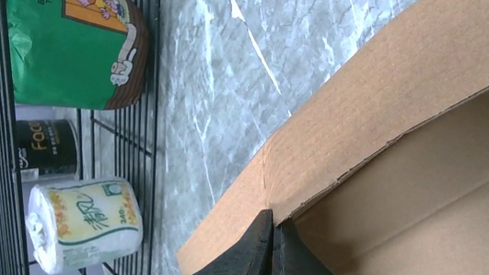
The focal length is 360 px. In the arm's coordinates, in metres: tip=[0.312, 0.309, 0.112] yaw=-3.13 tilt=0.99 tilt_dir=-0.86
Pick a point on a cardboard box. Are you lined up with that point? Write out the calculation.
Cardboard box: at (421, 169)
Where the gripper would land if lowered vertically: (392, 186)
Gap right in the image ≈ 0.016 m
Gap up in the image ≈ 0.012 m
Image right, in the arm's axes = (cos(yaw), sin(yaw)) = (cos(-3.13), sin(-3.13)) = (-1.000, -0.012)
Image up, in the arm's axes = (-sin(yaw), cos(yaw)) = (0.012, -1.000)
Move = gap right * image right + gap up * image up = 0.016 * (-1.000, -0.012) + 0.012 * (0.012, -1.000) = (-0.016, -0.012) m
Target = tip + move = (0.312, 0.309) + (-0.016, -0.012) = (0.296, 0.297) m
Distance to move = sqrt((-0.016)^2 + (-0.012)^2) = 0.02000 m
Lined up (within 0.02 m)? 0.02000 >= 0.02, so no
